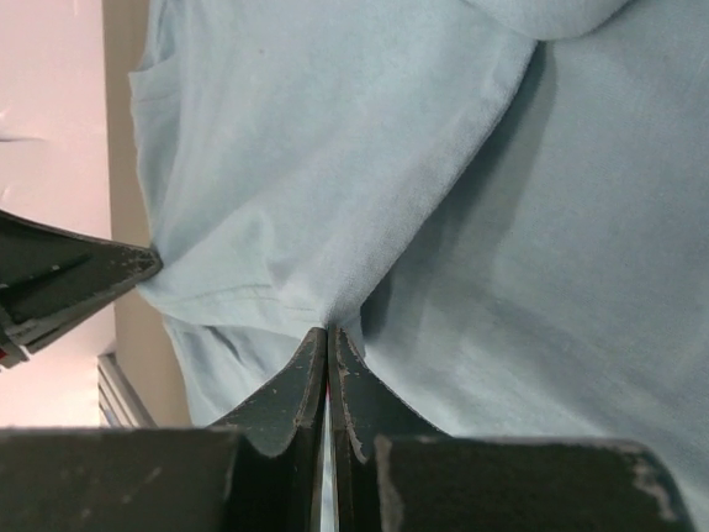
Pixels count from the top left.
In this image, the depth of the surface at (63, 101) is roughly 45 cm.
Of the surface at (31, 390) and the surface at (426, 210), the one farther from the camera is the surface at (31, 390).
The distance from the camera to the surface at (100, 79) is 46 cm.
Judging by eye, the surface at (205, 109) is 26 cm from the camera.
